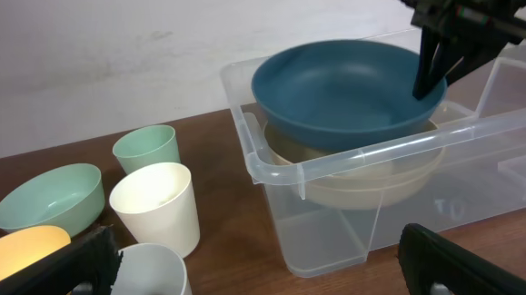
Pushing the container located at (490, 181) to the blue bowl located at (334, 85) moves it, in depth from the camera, farther
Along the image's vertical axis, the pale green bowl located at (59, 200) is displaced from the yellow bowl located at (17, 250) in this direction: up.
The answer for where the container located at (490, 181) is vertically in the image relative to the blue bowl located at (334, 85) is down.
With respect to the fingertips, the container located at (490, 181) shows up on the right side of the frame.
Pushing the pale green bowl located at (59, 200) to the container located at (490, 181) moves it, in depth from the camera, closer
